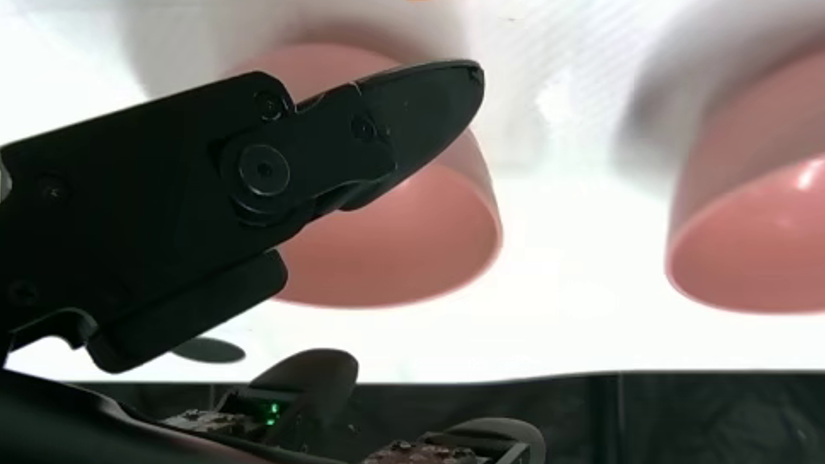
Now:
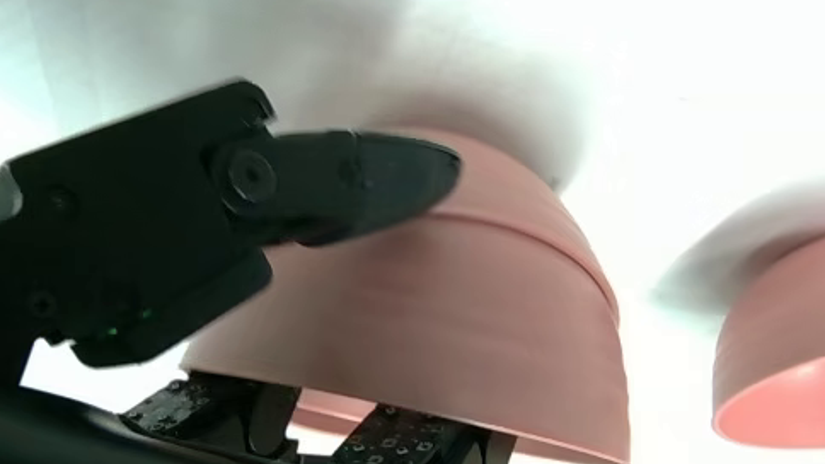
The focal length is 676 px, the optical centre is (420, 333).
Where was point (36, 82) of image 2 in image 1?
[514, 69]
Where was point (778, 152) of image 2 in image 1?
out of view
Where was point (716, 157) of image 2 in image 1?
out of view
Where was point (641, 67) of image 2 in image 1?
out of view
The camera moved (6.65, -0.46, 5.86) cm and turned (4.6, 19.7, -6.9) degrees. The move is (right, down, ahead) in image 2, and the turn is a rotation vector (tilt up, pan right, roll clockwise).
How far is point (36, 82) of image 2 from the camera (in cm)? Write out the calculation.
In image 1: (514, 69)
Lens distortion: small
Without the rotation = (514, 69) rotated by (-4.6, -19.7, 6.9) degrees = (308, 128)
Parallax in x = 308 - 36 = 272 px
Pixels from centre = 308 - 420 = -112 px
Depth = (focal length * move right - pixels from centre * move ahead) / parallax = (676 * 6.65 - (-112) * 5.86) / 272 = (4495.4 - (-656.32)) / 272 = 5151.72 / 272 = 18.9 cm
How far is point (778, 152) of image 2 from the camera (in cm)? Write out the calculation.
In image 1: out of view, so can't triangulate
Depth by eye ≈ 21.9 cm
